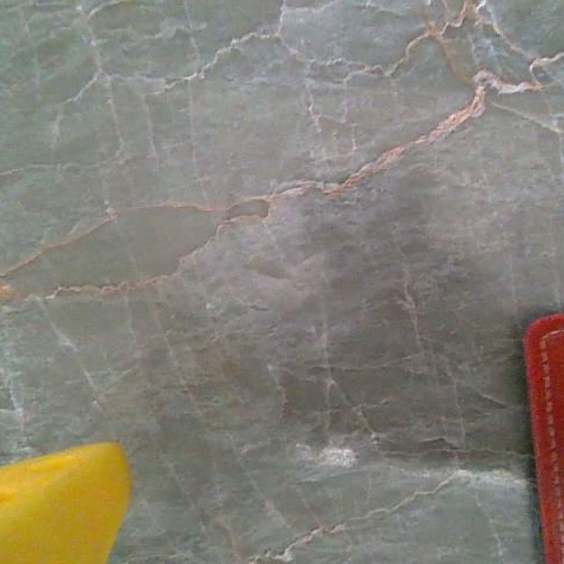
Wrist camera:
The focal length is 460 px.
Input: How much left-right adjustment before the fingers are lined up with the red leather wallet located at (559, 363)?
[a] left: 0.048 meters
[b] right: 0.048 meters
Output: [b]
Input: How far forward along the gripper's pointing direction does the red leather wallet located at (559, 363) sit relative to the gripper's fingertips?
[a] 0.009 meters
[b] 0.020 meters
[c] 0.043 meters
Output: [b]
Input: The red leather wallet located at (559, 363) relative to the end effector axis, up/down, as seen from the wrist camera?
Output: up: 0.009 meters
